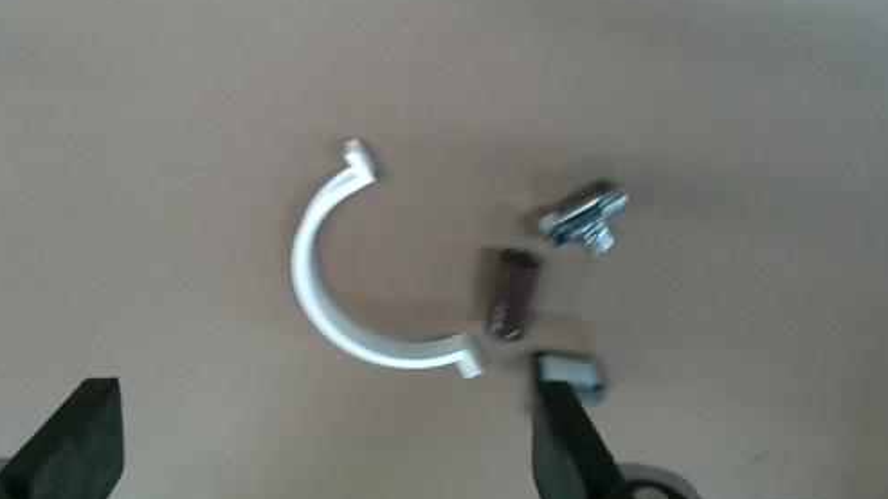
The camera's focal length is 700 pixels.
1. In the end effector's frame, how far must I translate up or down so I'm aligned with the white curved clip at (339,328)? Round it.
4 in down
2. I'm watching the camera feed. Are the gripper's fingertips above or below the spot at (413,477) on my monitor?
above
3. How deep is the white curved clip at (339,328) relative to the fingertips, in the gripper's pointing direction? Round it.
14 in
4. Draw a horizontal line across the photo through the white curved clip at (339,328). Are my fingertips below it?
yes
